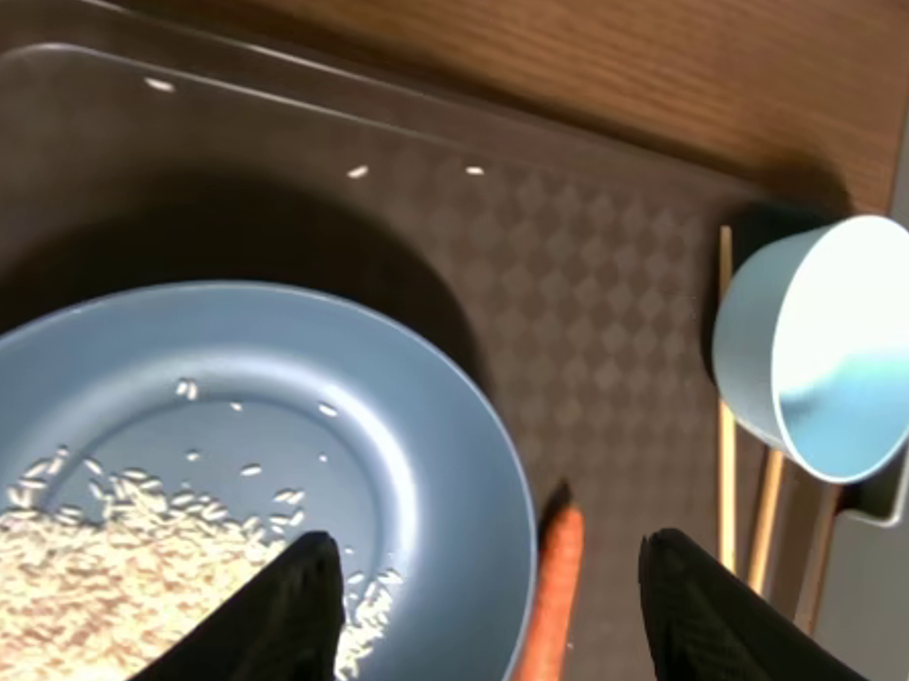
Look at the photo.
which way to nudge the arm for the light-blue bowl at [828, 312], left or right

Right

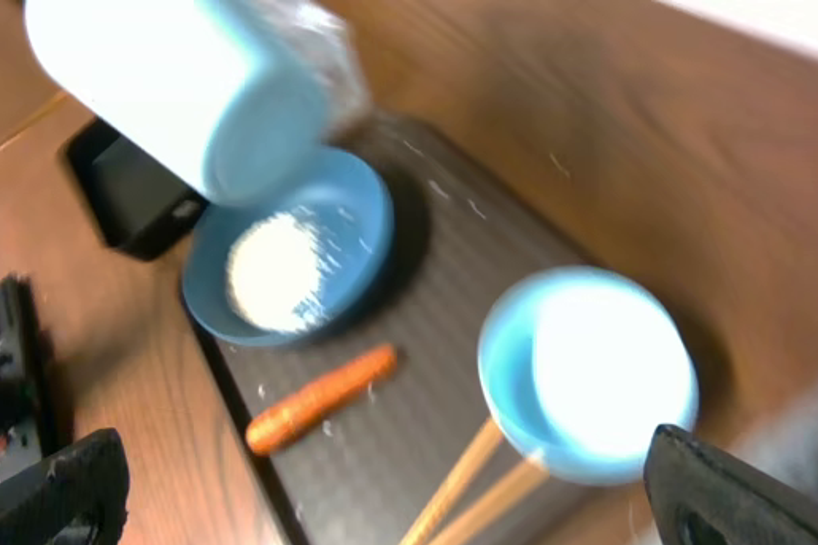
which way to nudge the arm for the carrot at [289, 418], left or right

Left

